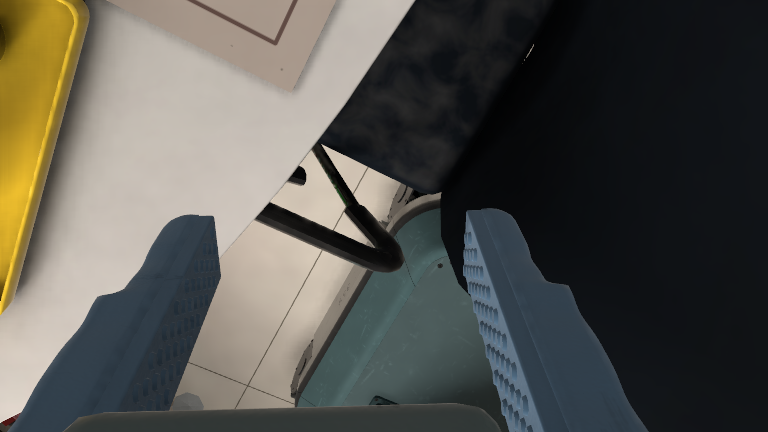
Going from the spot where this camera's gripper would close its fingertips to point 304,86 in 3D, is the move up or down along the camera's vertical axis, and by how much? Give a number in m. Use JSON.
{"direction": "up", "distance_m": 0.093}

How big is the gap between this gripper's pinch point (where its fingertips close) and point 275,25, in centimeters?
31.0

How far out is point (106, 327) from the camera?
118mm

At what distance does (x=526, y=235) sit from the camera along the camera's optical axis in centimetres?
59.2

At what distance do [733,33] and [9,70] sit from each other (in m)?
0.478

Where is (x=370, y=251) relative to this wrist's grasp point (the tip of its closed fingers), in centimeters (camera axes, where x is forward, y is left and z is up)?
(47.0, 0.2, -2.6)

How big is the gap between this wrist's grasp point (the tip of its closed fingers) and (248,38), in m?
0.313

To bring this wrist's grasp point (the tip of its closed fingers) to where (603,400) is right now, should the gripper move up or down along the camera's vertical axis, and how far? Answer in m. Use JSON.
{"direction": "down", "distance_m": 0.020}

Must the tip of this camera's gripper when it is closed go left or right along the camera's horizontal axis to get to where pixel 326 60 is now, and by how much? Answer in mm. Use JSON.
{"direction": "left", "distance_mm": 28}

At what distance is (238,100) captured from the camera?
1.532ft

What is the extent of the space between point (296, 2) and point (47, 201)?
0.740ft

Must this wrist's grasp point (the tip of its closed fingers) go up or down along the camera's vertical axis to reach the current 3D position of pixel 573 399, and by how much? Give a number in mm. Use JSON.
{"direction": "down", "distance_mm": 19}

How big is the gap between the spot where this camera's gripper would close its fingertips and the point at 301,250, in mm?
1220

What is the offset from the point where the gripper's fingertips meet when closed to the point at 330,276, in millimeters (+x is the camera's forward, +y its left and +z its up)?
(1234, 97, -115)

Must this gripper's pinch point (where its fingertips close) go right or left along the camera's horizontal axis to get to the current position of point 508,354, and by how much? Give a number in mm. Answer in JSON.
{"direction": "right", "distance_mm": 31}

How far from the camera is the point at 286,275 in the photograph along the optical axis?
1.398m

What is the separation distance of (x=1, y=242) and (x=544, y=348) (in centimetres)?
48.9

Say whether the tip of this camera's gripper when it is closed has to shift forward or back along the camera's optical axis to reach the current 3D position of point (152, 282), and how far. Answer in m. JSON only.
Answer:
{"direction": "back", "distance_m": 0.036}

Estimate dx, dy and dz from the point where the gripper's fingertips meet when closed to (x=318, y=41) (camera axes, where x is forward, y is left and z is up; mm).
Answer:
(285, 32, 120)

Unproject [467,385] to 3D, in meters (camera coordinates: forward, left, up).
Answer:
(1.204, -0.144, -0.292)
